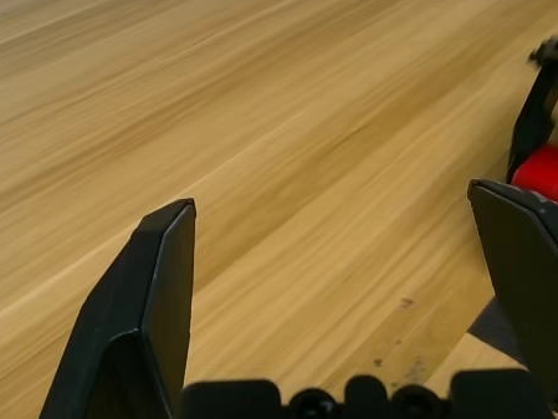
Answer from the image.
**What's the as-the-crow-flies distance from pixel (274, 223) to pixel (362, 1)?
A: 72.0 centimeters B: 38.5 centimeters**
B

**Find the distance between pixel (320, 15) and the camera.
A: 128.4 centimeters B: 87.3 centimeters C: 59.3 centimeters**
C

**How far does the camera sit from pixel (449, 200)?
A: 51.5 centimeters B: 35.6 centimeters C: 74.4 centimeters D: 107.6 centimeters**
B

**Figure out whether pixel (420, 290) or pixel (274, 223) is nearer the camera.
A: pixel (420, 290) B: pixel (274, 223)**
A

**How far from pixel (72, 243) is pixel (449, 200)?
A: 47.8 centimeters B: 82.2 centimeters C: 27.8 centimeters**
C

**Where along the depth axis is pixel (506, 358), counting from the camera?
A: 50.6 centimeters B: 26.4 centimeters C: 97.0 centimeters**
B

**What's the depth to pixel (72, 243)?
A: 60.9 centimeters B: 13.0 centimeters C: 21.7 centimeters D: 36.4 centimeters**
D

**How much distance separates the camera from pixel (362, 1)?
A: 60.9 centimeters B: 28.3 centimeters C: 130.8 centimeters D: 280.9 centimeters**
A

